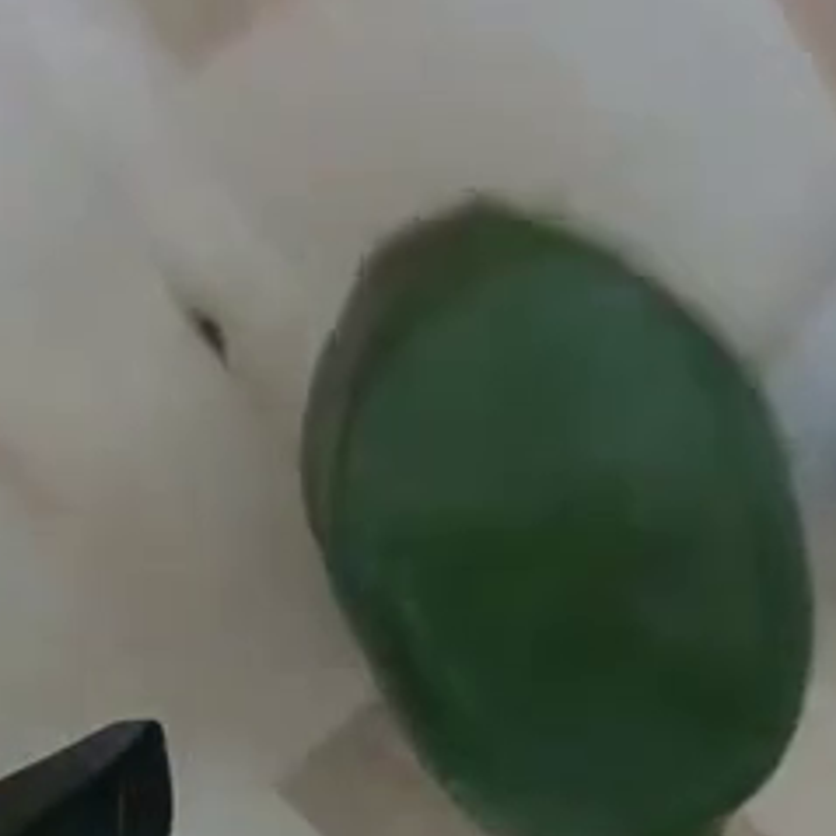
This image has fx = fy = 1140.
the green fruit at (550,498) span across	2 inches
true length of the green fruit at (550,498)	3 inches
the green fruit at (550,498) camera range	4 inches
